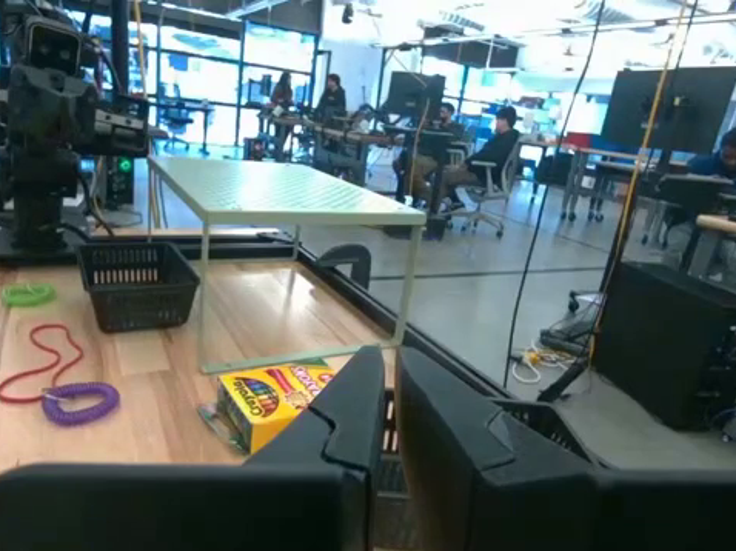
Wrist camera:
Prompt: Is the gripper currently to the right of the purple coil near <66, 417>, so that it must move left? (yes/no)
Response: Yes.

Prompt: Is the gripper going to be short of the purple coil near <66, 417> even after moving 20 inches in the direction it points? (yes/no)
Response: No.

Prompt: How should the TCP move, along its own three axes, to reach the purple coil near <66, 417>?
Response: Left 8.7 inches; down 6.7 inches; forward 8.5 inches.

